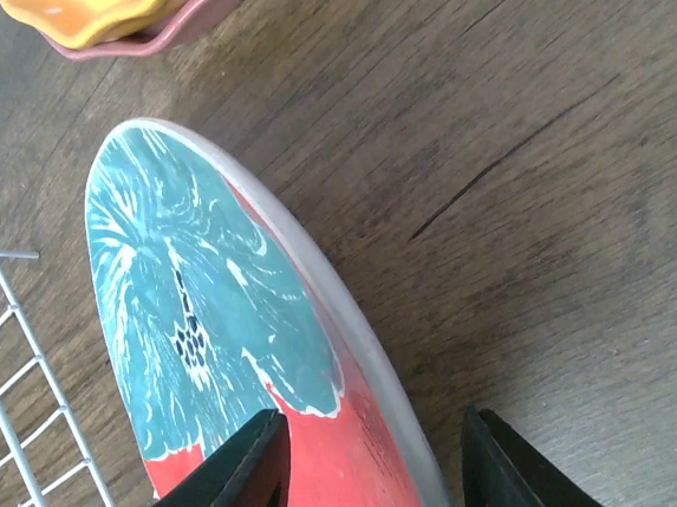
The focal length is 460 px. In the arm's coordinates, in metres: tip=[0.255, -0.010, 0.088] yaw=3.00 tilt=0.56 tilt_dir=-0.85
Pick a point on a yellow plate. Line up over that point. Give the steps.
Yellow plate: pixel (75, 15)
Spot straight below the gripper: (467, 352)
Gap right in the image ≈ -0.156 m
Gap up in the image ≈ 0.132 m
Image right, in the arm's axes = (cos(yaw), sin(yaw)) = (cos(3.00), sin(3.00)) = (-0.990, 0.141)
Image up, in the arm's axes = (-sin(yaw), cos(yaw)) = (-0.141, -0.990)
Move = gap right * image right + gap up * image up = -0.156 * (-0.990, 0.141) + 0.132 * (-0.141, -0.990) = (0.136, -0.153) m
Goal = tip + move = (0.255, -0.010) + (0.136, -0.153) = (0.391, -0.163) m
Length of the move = sqrt(0.136^2 + (-0.153)^2) = 0.205 m
Lined up before moving (within 0.02 m)? 0.205 >= 0.02, so no
